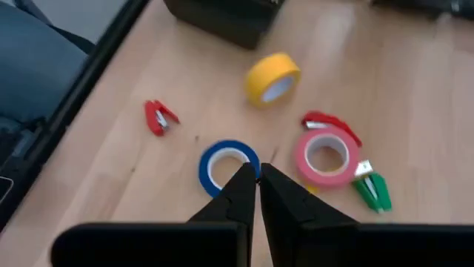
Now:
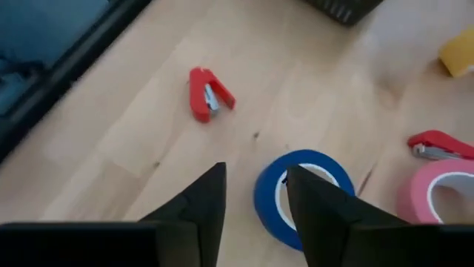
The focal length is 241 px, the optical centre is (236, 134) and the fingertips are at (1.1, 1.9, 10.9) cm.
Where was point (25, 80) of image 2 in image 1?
[33, 132]
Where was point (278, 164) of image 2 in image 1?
[209, 151]
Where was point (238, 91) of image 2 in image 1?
[182, 110]
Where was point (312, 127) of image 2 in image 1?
[234, 125]
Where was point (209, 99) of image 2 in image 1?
[160, 119]
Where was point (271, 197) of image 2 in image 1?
[207, 173]
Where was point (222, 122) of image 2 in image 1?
[173, 133]
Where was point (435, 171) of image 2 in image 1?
[309, 137]
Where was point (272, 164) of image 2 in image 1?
[206, 152]
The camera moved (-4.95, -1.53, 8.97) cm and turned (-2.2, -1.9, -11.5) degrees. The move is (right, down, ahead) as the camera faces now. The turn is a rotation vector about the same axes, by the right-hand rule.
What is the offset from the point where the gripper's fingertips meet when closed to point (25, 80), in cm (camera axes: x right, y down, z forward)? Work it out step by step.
Match in image 1: (33, 132)
Lens distortion: small
Without the rotation = (33, 132) rotated by (2.2, 1.9, 11.5) degrees = (51, 84)
Disparity in x = 51 - 25 = 26 px
Pixels from centre = 51 - 236 = -185 px
Depth = (focal length * move right - pixels from centre * move ahead) / disparity = (241 * (-4.95) - (-185) * 8.97) / 26 = (-1192.95 - (-1659.45)) / 26 = 466.5 / 26 = 17.9 cm
Right of the camera ≈ -15.8 cm
Down from the camera ≈ -4.1 cm
Offset = (right, down, depth) - fingertips = (-15.8, -4.1, 17.9) - (1.1, 1.9, 10.9) = (-16.9, -6.0, 7.0) cm
Between the fingers? no
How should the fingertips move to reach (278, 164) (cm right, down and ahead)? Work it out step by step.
Match in image 1: (209, 151)
Lens distortion: small
Without the rotation = (209, 151) rotated by (2.2, 1.9, 11.5) degrees = (215, 137)
Disparity in x = 215 - 278 = -63 px
Pixels from centre = 215 - 236 = -21 px
Depth = (focal length * move right - pixels from centre * move ahead) / disparity = (241 * (-4.95) - (-21) * 8.97) / (-63) = (-1192.95 - (-188.37)) / (-63) = -1004.58 / (-63) = 15.9 cm
Right of the camera = (x - centre x) * depth / focal length = (278 - 236) * 15.9 / 241 = 2.8 cm
Down from the camera = (y - centre y) * depth / focal length = (164 - 134) * 15.9 / 241 = 2.0 cm
Offset = (right, down, depth) - fingertips = (2.8, 2.0, 15.9) - (1.1, 1.9, 10.9) = (1.7, 0.1, 5.0) cm
Between the fingers? no
